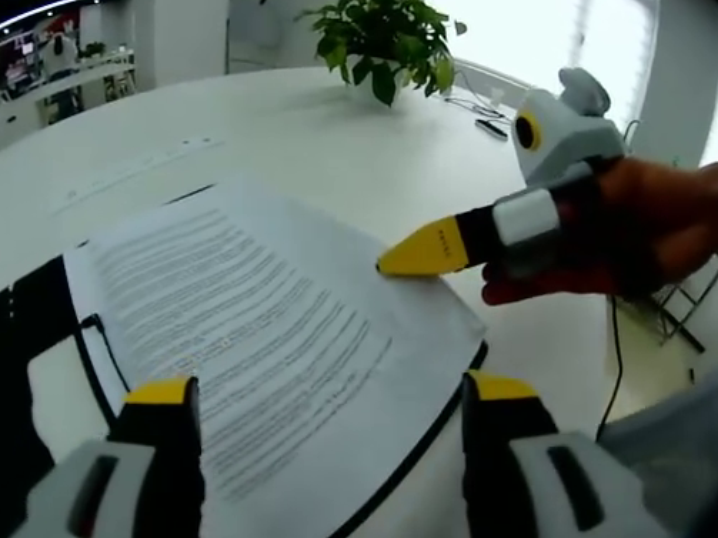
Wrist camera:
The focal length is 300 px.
Query: I want to know how far the surface at (73, 227) is from the camera. [millimeters] A rough figure will do. Say it as you would aloud.
Result: two hundred fifteen millimetres
Query: I want to know how far the surface at (330, 348) is from the surface at (314, 366). [millimeters] A rough figure will do. Say it as you would aloud.
Result: sixteen millimetres
Query: Check whether the distance from the camera to the surface at (273, 80) exceeds 520 millimetres.
Result: yes
Query: Depth estimate for the surface at (259, 287), please. [millimeters] A rough figure will do. Say it as you would aloud.
Result: two hundred nine millimetres
Query: depth from camera for the surface at (427, 357)
[millimeters] A rough figure will do. Say it as you would aloud.
Result: one hundred eighty-eight millimetres
Query: Has the surface at (330, 348) got more than 100 millimetres of space between it and the camera?
Result: yes
